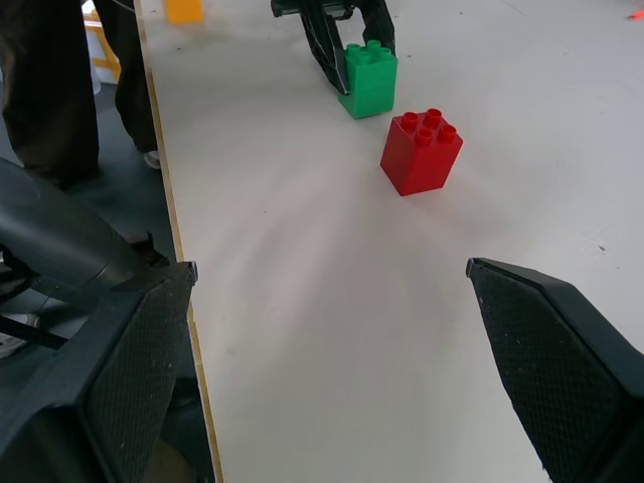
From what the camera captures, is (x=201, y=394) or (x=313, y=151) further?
(x=313, y=151)

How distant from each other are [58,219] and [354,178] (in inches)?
12.63

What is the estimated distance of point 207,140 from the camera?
262 millimetres

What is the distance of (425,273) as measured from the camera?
0.681ft

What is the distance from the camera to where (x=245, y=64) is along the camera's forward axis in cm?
32.1

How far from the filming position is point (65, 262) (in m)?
0.40

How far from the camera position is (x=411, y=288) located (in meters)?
0.20

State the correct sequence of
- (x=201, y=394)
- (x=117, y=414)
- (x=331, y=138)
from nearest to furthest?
(x=117, y=414) < (x=201, y=394) < (x=331, y=138)

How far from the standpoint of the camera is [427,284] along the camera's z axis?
8.01 inches

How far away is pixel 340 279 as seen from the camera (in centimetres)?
20.2

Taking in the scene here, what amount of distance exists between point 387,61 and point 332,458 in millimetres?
239

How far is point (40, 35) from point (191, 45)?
27.34 inches

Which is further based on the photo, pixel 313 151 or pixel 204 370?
pixel 313 151

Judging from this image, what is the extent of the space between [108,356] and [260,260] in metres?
0.15

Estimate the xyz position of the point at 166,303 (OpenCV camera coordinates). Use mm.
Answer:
(-31, 13, 83)

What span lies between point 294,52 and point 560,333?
32.7 centimetres

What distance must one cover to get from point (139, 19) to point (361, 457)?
1.289ft

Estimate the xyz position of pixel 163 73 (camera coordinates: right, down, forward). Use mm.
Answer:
(-118, -127, 306)

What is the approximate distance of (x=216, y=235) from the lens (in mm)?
213

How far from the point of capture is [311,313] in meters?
0.19

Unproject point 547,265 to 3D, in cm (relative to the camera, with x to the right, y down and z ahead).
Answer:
(12.4, 1.4, 21.5)

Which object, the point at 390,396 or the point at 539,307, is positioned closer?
the point at 539,307

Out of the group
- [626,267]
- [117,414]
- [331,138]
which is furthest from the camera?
[331,138]
